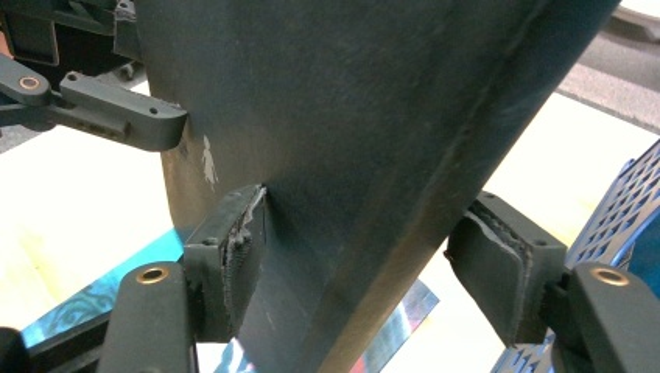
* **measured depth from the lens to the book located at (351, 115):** 6 centimetres
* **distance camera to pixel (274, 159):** 9 centimetres
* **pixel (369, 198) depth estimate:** 6 centimetres
